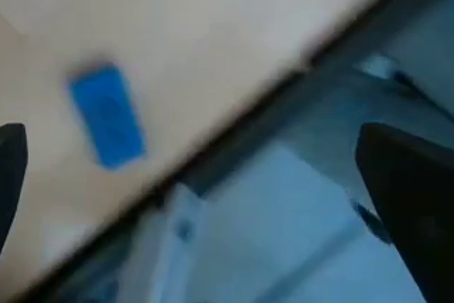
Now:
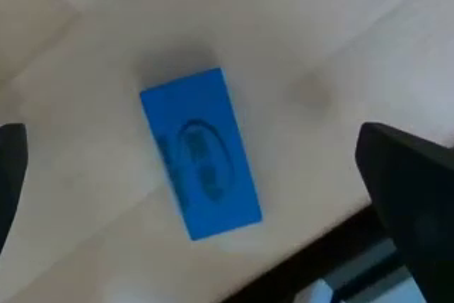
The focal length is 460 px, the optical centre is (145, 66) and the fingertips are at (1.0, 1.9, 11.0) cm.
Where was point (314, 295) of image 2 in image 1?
[177, 192]
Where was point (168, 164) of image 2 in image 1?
[89, 127]
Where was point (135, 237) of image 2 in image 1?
[67, 176]
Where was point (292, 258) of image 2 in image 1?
[168, 176]
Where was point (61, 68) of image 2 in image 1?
[16, 73]
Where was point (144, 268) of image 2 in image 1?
[74, 197]
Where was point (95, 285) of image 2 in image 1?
[40, 214]
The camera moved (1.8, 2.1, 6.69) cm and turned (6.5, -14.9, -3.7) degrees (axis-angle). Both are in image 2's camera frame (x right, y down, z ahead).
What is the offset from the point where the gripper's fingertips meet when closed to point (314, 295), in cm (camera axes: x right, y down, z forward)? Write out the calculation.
Same point in image 1: (177, 192)
Lens distortion: small, but the parallax is too slight for a reliable depth
Depth ≈ 14.0 cm
Right of the camera = (x - centre x) * depth / focal length = (314 - 145) * 14.0 / 460 = 5.1 cm
Down from the camera = (y - centre y) * depth / focal length = (295 - 66) * 14.0 / 460 = 7.0 cm
Offset = (right, down, depth) - fingertips = (5.1, 7.0, 14.0) - (1.0, 1.9, 11.0) = (4.1, 5.1, 3.0) cm
Between the fingers? no
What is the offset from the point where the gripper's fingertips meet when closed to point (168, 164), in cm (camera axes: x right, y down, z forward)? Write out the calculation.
Same point in image 1: (89, 127)
Lens distortion: small
With the camera's turn undone = (89, 127) rotated by (-6.5, 14.9, 3.7) degrees = (204, 182)
Shift in x = 204 - 168 = 36 px
Pixels from centre = 204 - 145 = 59 px
Depth = (focal length * move right - pixels from centre * move ahead) / shift = (460 * 1.8 - 59 * 6.69) / 36 = (828 - 394.71) / 36 = 433.29 / 36 = 12.0 cm
Right of the camera = (x - centre x) * depth / focal length = (168 - 145) * 12.0 / 460 = 0.6 cm
Down from the camera = (y - centre y) * depth / focal length = (164 - 66) * 12.0 / 460 = 2.6 cm
Offset = (right, down, depth) - fingertips = (0.6, 2.6, 12.0) - (1.0, 1.9, 11.0) = (-0.4, 0.7, 1.0) cm
Between the fingers? maybe
